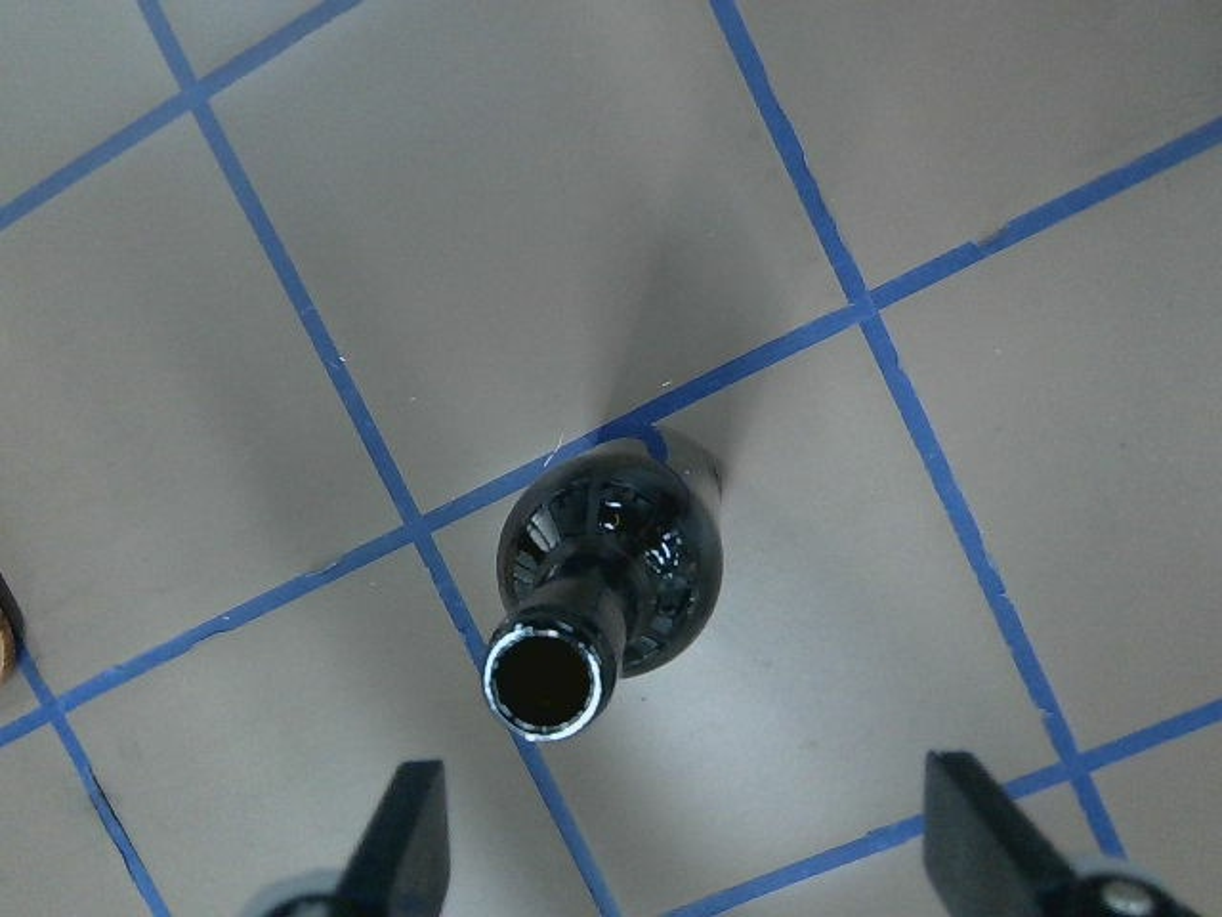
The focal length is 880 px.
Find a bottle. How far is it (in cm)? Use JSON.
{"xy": [608, 616], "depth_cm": 20.1}
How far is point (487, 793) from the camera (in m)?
0.457
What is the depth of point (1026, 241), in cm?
38.7
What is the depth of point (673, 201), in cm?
40.6
